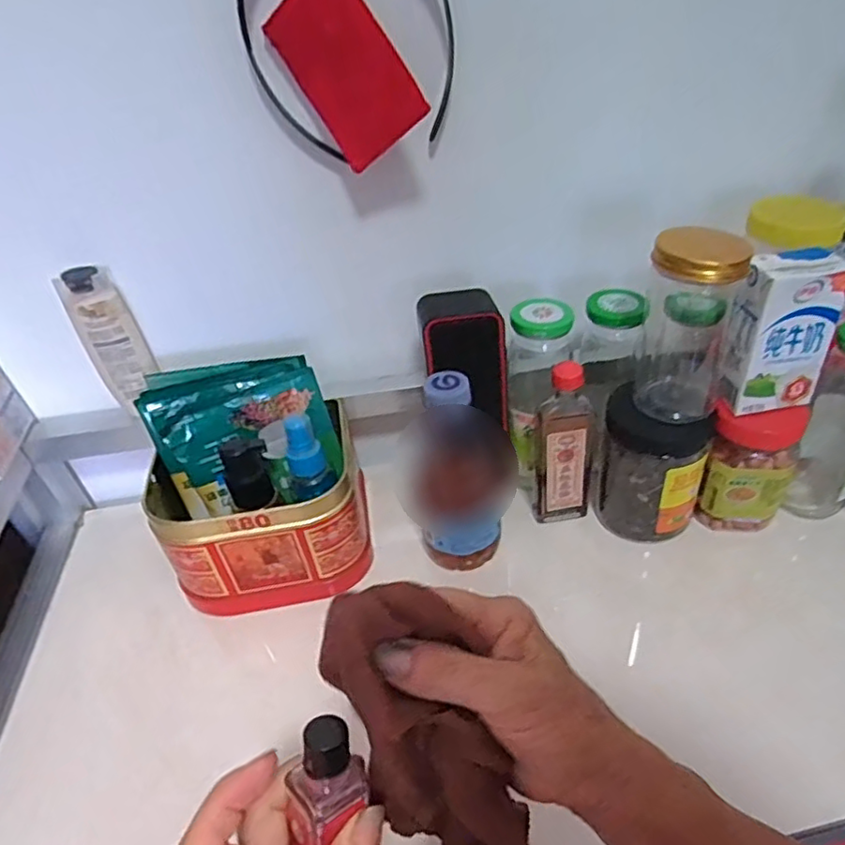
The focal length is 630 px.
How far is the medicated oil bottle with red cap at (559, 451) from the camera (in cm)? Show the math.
Endpoints: (565, 360), (560, 521)
Physical span ≈ 12.9 cm
Span in the image = sqrt((565 - 560)^2 + (521 - 360)^2) = 161 px
Distance from the camera = focal length * physical span / span in the image = 630 * 12.9 / 161 = 50.5 cm
